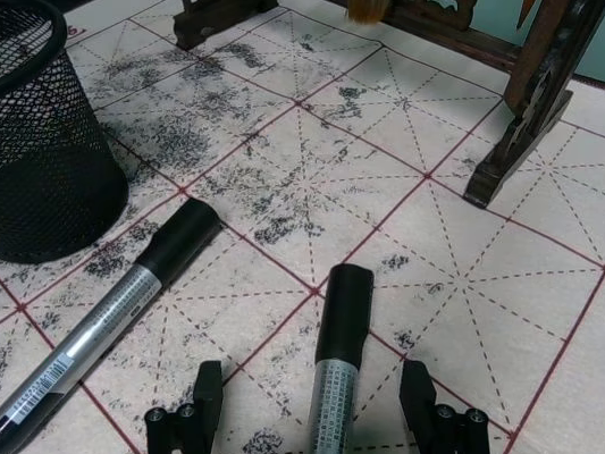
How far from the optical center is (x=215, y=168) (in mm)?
263

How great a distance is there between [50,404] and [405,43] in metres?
0.328

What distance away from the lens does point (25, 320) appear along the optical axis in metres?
0.203

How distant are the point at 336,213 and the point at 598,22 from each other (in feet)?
0.478

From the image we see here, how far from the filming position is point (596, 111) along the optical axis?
29.1 centimetres

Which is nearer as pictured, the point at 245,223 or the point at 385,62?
the point at 245,223

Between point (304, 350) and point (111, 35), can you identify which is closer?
point (304, 350)

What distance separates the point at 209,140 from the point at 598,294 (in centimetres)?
22.4

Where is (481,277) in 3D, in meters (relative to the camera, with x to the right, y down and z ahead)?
(0.086, 0.024, 0.215)

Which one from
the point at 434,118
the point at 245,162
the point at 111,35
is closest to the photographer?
the point at 245,162

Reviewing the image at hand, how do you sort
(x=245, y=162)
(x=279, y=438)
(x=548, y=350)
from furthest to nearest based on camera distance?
(x=245, y=162) → (x=548, y=350) → (x=279, y=438)

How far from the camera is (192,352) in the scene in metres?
0.193

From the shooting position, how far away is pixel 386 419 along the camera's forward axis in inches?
6.90

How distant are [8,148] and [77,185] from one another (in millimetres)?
37

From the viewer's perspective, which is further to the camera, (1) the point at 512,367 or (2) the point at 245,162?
(2) the point at 245,162

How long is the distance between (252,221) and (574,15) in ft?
0.565

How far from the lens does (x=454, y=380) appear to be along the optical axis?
18.4 cm

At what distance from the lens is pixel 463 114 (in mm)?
292

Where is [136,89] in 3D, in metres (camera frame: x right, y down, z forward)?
(-0.118, -0.098, 0.315)

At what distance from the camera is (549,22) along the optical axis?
201 mm

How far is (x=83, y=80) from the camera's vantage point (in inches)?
12.71

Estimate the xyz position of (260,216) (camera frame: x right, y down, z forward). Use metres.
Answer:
(-0.023, -0.006, 0.241)

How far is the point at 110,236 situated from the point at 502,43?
228mm
